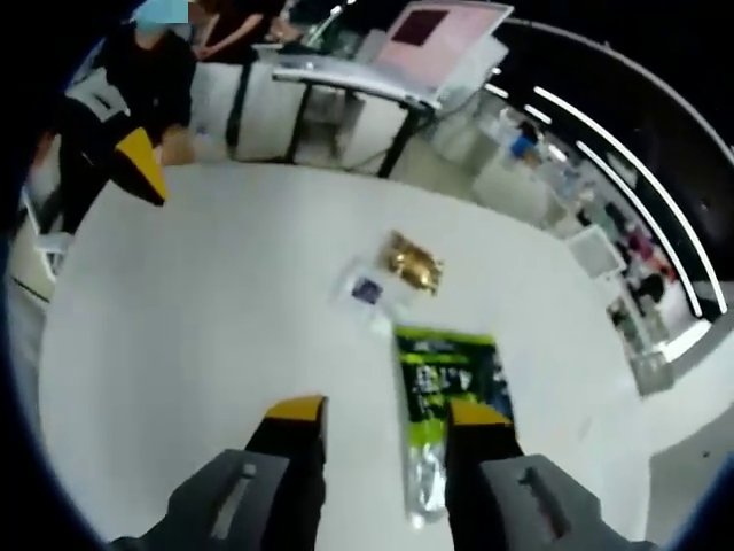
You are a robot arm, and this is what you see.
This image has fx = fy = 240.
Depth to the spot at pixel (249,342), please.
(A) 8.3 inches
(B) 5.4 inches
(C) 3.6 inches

(B)

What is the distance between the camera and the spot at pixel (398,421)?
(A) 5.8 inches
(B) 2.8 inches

(A)

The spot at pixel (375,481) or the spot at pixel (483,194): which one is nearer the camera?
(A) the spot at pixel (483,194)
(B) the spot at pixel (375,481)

(B)

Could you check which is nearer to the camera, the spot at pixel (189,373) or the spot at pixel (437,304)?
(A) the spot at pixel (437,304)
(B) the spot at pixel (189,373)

(B)

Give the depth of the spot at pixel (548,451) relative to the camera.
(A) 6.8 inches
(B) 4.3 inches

(A)

